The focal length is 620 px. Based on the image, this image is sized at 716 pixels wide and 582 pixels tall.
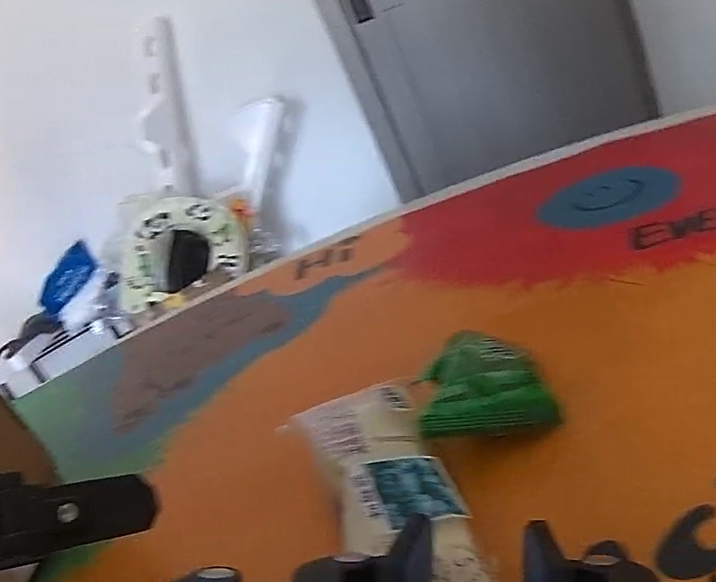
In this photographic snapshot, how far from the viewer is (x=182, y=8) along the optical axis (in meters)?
1.729

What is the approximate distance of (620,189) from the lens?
0.378 metres

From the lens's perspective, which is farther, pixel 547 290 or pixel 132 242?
pixel 132 242

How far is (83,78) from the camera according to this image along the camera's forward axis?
1823 millimetres

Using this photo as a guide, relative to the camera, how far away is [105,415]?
438mm

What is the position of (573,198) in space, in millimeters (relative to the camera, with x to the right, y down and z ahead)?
(140, -64, 393)

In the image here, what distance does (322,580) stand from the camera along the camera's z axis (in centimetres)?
8.7

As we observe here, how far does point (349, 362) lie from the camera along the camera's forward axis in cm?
33.2

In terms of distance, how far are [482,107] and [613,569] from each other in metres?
1.873

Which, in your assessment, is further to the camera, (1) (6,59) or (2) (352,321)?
(1) (6,59)

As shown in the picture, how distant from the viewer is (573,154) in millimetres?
475

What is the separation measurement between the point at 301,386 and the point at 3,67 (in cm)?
208.3

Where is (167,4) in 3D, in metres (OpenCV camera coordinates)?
(-0.612, -0.887, 1.723)

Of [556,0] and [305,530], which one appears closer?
[305,530]

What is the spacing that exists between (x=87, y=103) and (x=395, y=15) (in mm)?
1011

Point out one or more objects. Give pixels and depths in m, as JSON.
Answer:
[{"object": "cake packet", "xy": [393, 493], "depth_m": 0.172}]

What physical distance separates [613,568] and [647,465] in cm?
11.0

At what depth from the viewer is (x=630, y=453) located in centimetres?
19.0
